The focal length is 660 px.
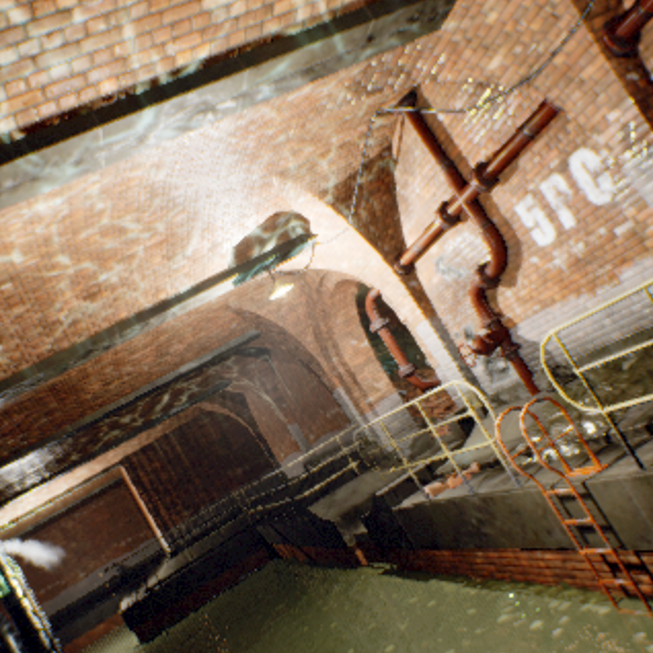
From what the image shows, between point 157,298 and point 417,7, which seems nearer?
point 417,7

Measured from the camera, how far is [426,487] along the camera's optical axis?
953cm

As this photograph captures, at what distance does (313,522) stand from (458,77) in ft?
33.3

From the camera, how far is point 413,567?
10.6 meters

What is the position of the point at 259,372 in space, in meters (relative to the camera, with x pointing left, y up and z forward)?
(2.08, -1.48, 19.63)

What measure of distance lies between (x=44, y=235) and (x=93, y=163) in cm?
185

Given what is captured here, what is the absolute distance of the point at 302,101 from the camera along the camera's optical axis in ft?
23.6

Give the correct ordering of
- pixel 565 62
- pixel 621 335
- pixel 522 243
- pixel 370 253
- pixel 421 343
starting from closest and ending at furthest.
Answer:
1. pixel 565 62
2. pixel 621 335
3. pixel 522 243
4. pixel 370 253
5. pixel 421 343

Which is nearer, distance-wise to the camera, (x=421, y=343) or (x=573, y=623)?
(x=573, y=623)

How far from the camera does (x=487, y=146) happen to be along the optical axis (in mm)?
8460

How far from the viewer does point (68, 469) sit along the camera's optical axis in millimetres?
17751

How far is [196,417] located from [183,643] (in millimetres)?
7980

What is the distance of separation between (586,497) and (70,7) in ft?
18.2

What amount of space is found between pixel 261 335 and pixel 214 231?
675cm

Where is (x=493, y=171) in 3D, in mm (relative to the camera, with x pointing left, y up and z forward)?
(-1973, 1811, 8333)

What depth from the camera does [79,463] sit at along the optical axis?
1788cm

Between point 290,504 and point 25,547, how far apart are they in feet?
56.0

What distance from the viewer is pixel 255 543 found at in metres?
21.0

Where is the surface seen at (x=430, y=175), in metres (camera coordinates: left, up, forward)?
(-1.40, 2.05, 9.61)

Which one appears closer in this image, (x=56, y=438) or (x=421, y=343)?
(x=421, y=343)

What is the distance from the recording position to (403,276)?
11.0m

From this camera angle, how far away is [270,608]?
20.5 metres

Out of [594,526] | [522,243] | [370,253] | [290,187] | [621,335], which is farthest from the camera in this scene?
[370,253]
